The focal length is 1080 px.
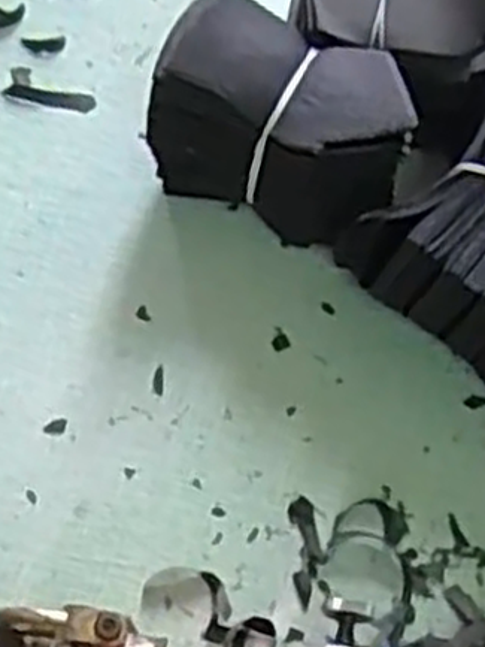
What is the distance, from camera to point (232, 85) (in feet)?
1.877

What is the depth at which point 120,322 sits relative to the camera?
60.1 cm

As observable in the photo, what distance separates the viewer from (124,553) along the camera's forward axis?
1.792ft

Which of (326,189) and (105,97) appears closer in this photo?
(326,189)

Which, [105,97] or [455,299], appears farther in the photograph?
[105,97]

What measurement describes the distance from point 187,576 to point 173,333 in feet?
0.445

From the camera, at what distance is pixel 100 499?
0.557 meters

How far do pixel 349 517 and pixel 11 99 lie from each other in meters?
0.320

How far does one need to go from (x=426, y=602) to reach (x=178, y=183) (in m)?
0.269

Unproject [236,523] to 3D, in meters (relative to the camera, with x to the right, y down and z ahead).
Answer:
(-0.003, 0.105, 0.557)

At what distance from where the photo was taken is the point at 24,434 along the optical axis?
1.873 feet

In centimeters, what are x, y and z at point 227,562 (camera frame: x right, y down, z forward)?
(-0.8, 12.4, 54.9)

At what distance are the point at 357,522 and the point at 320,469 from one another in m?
0.034

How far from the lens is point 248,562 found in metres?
0.550

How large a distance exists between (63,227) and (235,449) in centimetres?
16.3

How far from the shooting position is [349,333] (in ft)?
1.989

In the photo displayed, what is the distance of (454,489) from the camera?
1.871 ft

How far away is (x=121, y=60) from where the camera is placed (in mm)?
670

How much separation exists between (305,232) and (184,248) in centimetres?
7.0

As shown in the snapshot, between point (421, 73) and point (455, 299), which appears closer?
point (455, 299)

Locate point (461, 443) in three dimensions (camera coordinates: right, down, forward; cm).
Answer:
(11.9, 6.5, 58.3)
